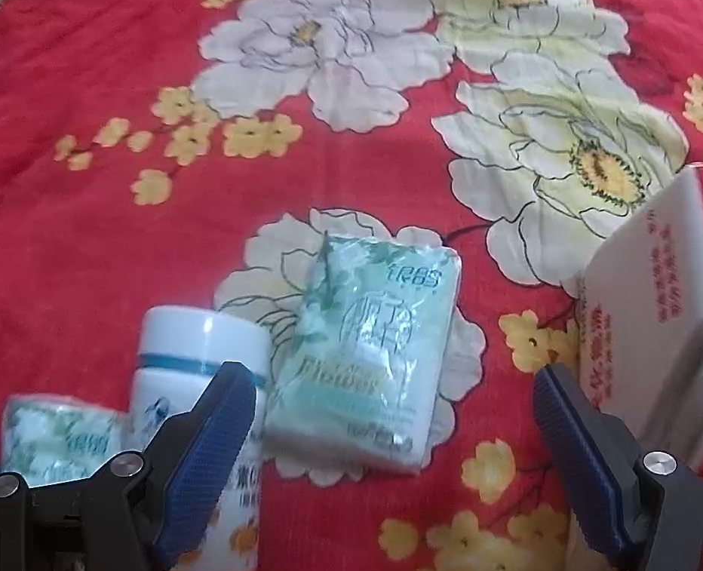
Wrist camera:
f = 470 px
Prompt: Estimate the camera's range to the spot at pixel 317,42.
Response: Looks like 255 mm.

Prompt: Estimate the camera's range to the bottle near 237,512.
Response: Looks like 133 mm.

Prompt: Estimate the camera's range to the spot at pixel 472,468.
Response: Looks like 155 mm.

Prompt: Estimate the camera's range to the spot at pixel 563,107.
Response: Looks like 219 mm.

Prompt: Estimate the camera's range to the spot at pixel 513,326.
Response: Looks like 174 mm.

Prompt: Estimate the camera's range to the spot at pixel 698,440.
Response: Looks like 86 mm.

